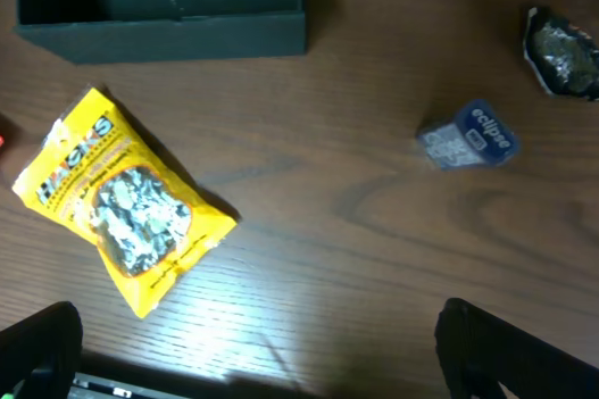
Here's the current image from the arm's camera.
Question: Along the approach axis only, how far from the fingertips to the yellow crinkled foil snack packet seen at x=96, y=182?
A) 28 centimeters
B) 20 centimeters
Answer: B) 20 centimeters

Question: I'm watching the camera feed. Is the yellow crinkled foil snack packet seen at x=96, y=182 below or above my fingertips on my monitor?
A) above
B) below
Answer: A) above

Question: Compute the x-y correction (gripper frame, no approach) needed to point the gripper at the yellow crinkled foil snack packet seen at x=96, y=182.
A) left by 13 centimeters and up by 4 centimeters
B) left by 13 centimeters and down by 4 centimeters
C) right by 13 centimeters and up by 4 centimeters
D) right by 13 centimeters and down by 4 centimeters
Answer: B) left by 13 centimeters and down by 4 centimeters

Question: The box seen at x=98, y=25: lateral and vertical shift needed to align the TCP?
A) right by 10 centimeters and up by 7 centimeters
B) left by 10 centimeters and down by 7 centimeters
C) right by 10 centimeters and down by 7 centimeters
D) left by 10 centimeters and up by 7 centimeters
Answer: D) left by 10 centimeters and up by 7 centimeters

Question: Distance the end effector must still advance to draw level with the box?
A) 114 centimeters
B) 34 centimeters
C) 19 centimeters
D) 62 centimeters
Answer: C) 19 centimeters

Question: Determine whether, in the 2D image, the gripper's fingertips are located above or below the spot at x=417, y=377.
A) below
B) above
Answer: B) above

